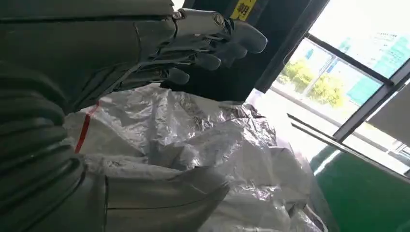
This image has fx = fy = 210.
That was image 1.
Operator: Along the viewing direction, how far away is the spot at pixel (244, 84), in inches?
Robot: 11.7
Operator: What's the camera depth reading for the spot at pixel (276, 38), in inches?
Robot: 10.4
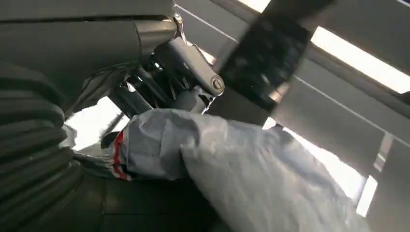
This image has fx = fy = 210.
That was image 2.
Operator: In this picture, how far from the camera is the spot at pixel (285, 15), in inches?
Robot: 16.3
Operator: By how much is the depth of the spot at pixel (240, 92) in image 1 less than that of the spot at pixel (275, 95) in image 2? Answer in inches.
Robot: 2.6
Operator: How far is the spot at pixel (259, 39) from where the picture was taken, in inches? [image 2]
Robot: 15.7
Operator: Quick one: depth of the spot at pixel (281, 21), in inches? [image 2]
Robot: 16.1
